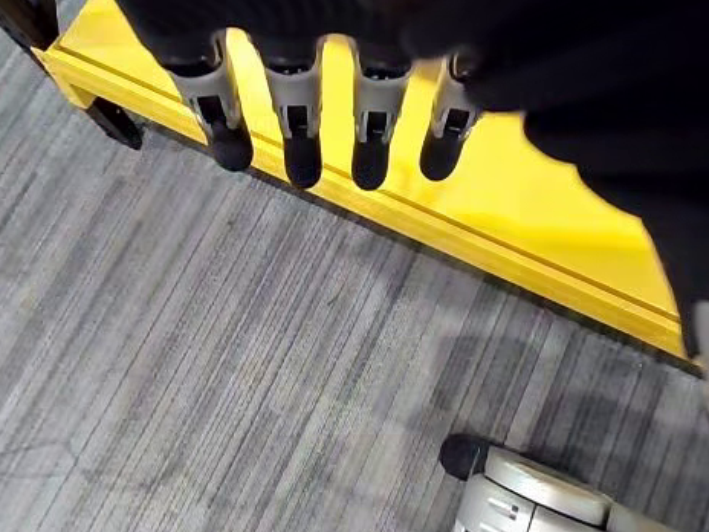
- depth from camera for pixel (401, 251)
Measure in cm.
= 65.9
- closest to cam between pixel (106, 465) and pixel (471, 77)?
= pixel (471, 77)
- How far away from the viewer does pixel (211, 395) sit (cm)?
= 62.0
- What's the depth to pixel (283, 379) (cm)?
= 62.2
